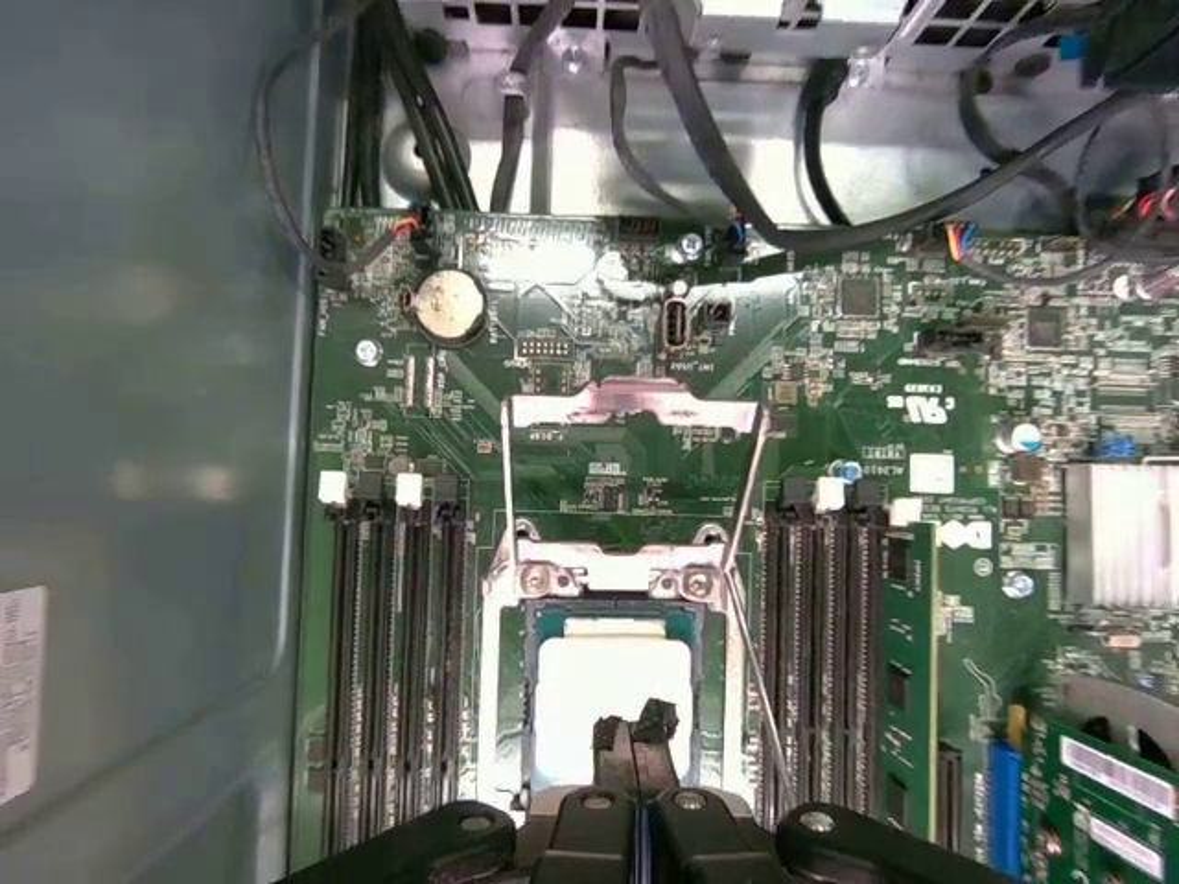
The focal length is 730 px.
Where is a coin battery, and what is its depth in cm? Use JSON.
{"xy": [446, 304], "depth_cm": 21.2}
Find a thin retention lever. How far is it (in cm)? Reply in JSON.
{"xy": [745, 507], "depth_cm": 21.4}
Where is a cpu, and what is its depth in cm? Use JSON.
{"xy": [608, 687], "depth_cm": 20.4}
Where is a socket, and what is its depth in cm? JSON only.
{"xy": [608, 581], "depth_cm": 20.8}
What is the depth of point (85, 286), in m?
0.116
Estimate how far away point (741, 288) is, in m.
0.221
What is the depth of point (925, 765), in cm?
18.4
